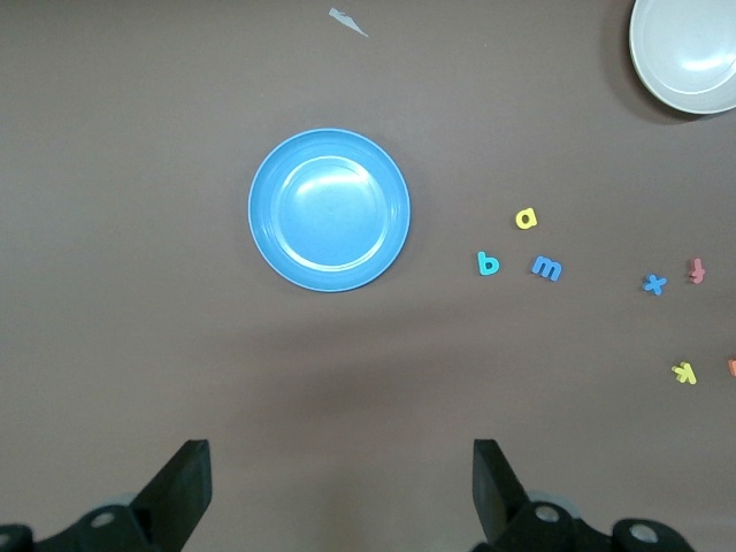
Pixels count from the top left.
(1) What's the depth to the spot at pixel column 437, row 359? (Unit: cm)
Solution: 59.9
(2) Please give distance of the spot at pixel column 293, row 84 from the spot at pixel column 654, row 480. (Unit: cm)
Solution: 73.3
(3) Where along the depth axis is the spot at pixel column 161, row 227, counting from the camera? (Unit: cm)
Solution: 56.6
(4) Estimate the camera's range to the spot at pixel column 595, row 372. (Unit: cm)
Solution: 60.7
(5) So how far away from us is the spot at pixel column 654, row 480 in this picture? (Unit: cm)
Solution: 63.3
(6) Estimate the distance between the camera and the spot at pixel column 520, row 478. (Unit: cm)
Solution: 62.7
